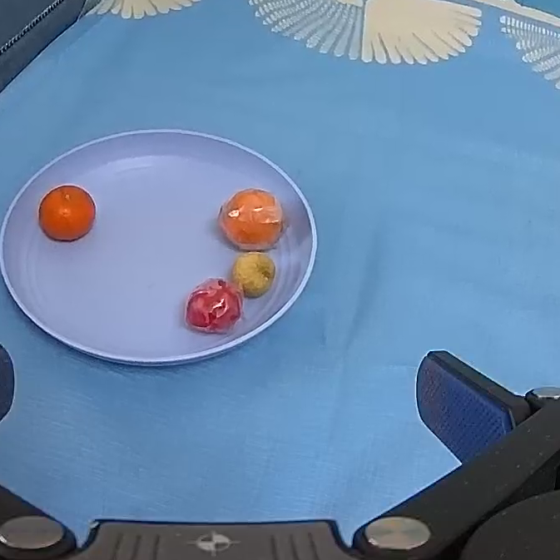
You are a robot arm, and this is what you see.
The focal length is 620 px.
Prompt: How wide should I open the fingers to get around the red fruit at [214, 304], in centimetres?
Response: That'd be about 3.2 centimetres.

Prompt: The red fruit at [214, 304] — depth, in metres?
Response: The depth is 0.349 metres.

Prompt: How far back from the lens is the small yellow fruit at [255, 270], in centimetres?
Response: Around 37.0 centimetres.

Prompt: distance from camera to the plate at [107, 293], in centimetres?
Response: I'd say 37.9 centimetres.

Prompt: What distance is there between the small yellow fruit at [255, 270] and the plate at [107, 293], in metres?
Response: I get 0.092 metres.

